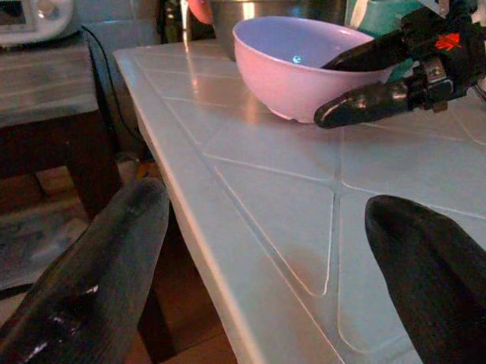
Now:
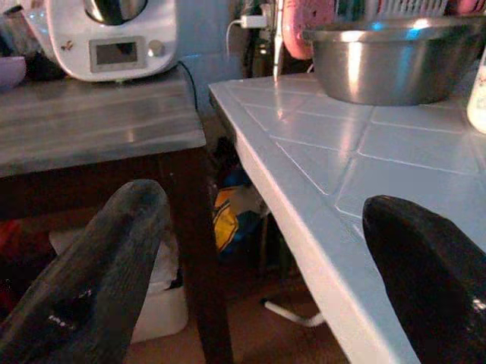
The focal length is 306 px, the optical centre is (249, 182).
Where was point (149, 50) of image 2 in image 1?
[39, 11]
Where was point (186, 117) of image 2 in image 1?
[80, 82]
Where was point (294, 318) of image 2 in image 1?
hidden
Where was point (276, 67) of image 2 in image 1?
[185, 33]
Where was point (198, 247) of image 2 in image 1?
hidden
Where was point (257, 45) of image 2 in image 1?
[165, 9]
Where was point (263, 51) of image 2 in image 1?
[170, 16]
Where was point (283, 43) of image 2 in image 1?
[189, 6]
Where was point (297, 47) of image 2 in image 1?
[201, 10]
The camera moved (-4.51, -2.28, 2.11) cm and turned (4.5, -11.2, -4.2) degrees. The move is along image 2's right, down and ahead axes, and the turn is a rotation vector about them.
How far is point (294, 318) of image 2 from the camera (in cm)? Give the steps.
Match in image 1: hidden, so can't triangulate
Estimated depth ≈ 82.5 cm
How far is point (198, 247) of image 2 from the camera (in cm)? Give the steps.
Match in image 1: hidden, so can't triangulate
Estimated depth ≈ 46.5 cm
